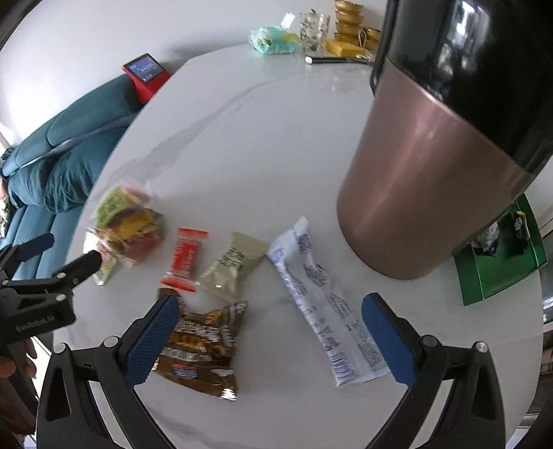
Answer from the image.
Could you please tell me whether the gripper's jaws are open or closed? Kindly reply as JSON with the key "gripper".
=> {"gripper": "open"}
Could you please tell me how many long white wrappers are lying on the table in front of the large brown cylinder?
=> Just one.
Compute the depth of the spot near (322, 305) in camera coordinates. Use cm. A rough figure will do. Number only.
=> 16
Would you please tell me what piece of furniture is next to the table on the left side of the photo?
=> A teal sofa.
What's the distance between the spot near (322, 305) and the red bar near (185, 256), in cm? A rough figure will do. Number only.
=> 13
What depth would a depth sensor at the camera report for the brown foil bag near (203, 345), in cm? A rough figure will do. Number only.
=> 14
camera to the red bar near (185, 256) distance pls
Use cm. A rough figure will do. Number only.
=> 19
